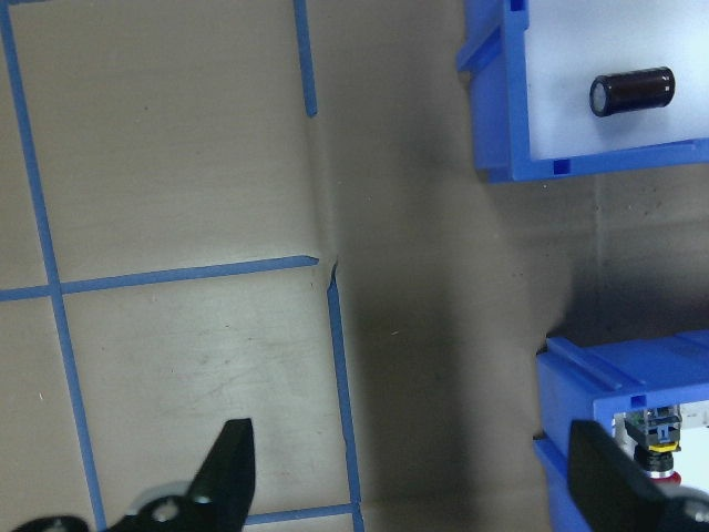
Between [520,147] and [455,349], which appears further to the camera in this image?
[455,349]

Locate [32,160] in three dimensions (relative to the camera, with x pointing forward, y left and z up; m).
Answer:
(0.433, 0.276, 0.090)

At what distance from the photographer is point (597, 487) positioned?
0.400 feet

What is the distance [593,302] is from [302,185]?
0.28 m

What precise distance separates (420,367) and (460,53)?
269 millimetres

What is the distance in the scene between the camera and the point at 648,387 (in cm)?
34.5

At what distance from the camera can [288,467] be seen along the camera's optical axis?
47.5 cm

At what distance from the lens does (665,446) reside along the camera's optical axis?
1.343 feet

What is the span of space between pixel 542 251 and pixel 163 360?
0.35 metres

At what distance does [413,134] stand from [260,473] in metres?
0.34

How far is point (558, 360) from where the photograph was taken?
435 millimetres

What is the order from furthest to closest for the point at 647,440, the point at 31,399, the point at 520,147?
1. the point at 31,399
2. the point at 647,440
3. the point at 520,147

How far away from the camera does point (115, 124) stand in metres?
0.43

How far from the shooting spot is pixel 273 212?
1.454 feet

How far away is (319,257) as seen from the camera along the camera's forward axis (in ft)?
1.48

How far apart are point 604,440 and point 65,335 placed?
45.9 centimetres

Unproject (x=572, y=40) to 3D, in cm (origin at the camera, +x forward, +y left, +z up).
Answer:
(42.4, -17.7, 18.7)

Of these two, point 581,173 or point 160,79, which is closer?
point 581,173

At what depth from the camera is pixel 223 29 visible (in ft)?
1.39

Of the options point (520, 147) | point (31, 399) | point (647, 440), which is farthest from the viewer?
point (31, 399)

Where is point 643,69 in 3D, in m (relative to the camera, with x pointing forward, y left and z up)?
(0.401, -0.223, 0.155)

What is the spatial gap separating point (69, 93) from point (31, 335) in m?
0.21

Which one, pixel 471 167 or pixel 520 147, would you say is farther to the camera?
pixel 471 167
